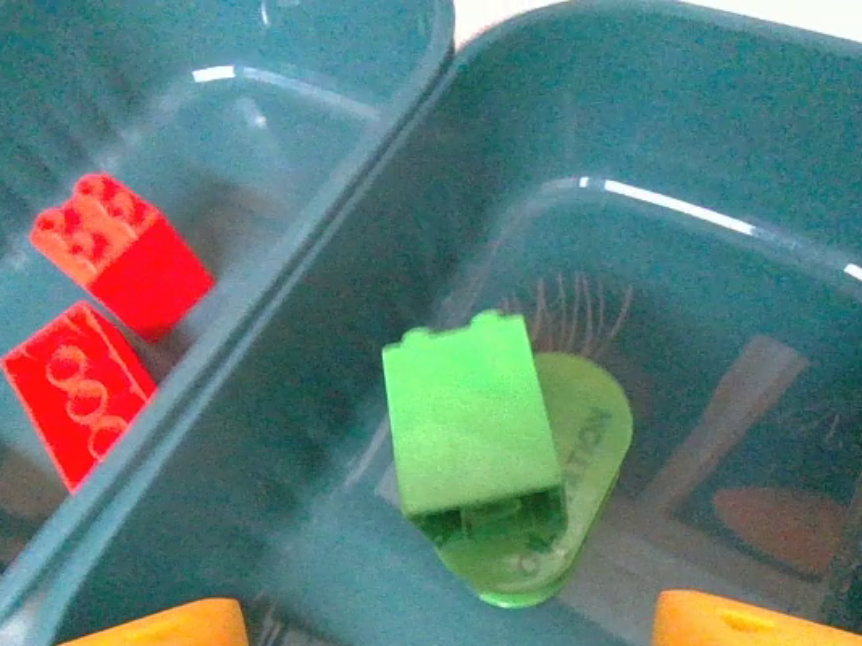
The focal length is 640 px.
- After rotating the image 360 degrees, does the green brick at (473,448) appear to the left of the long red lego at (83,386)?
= no
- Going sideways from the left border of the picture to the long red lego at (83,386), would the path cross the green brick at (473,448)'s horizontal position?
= no
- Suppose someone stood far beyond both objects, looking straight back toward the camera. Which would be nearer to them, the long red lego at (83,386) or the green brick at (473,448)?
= the long red lego
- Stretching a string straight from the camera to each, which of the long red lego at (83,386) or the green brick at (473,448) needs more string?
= the long red lego
